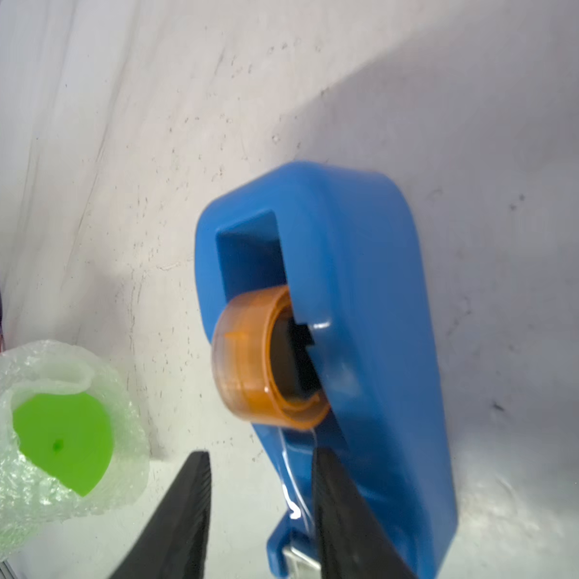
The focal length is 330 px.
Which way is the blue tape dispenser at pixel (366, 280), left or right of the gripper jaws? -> right
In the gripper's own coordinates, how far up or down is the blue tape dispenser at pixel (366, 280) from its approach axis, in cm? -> 5.3 centimetres up
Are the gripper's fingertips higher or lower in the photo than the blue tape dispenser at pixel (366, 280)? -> lower
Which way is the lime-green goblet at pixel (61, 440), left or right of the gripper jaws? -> left
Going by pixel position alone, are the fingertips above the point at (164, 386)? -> no
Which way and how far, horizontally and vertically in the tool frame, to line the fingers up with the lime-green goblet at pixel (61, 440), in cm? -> 12.3 centimetres left and 8.2 centimetres down
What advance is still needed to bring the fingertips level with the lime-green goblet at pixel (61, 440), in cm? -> approximately 7.5 centimetres
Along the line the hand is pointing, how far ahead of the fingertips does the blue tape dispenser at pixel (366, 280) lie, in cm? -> approximately 0.9 centimetres
